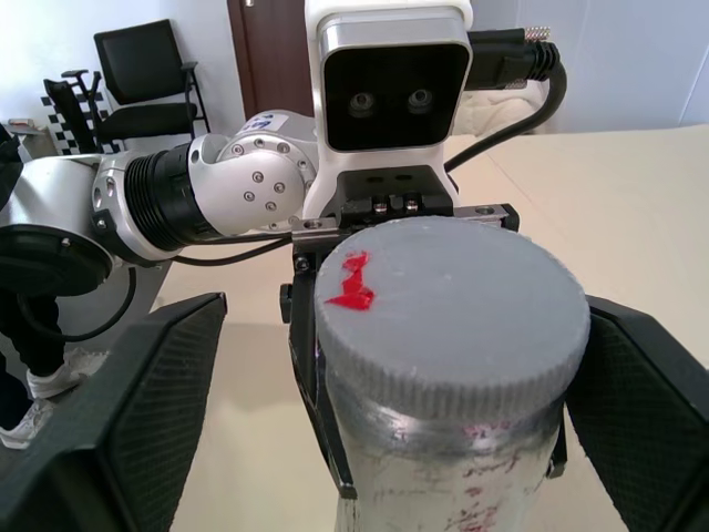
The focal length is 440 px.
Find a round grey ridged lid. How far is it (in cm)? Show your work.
Pixel: (449, 317)
Opposite edges: (316, 311), (588, 327)
Size in the image = sqrt((588 - 316)**2 + (327 - 311)**2) = 272 px
Real size ~ 4.5 cm
Distance from the camera = focal length * real size / size in the image = 440 * 4.5 / 272 = 7.3 cm
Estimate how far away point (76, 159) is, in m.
0.249
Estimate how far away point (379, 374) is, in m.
0.065
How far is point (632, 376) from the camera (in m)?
0.069
